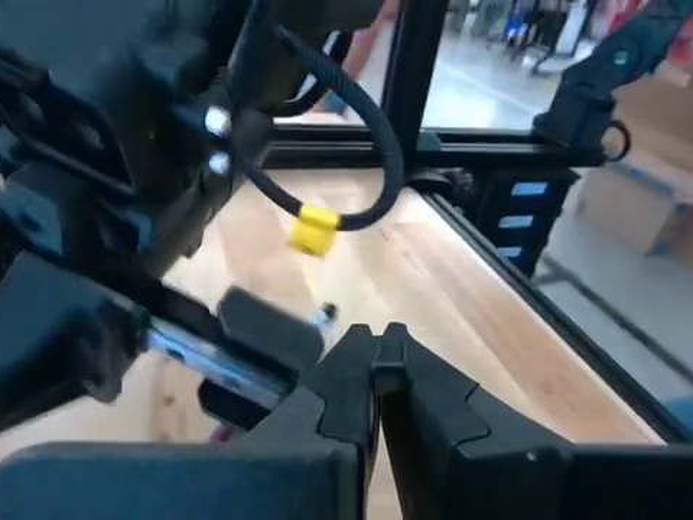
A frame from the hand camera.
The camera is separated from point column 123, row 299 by 13.1 cm.
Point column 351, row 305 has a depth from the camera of 28.4 cm.
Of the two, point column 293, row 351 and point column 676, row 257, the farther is point column 676, row 257.
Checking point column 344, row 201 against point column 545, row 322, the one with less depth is point column 545, row 322.
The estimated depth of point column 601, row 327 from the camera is 174.6 cm.
